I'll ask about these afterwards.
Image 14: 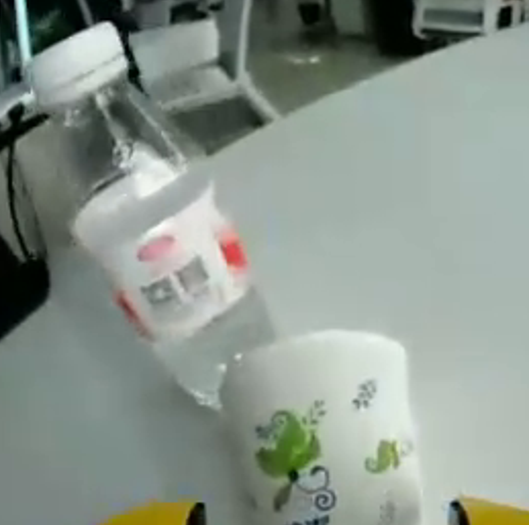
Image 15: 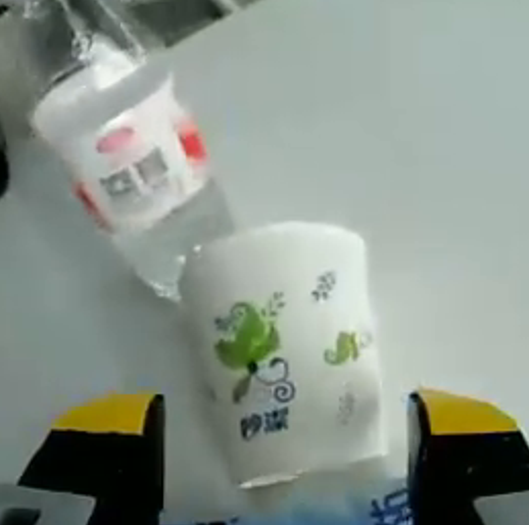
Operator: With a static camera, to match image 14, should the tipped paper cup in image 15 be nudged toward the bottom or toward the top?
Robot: Toward the bottom.
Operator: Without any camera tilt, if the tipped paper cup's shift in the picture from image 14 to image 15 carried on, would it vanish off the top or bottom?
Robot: Top.
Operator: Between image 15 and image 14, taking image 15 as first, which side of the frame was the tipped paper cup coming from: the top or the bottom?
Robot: The top.
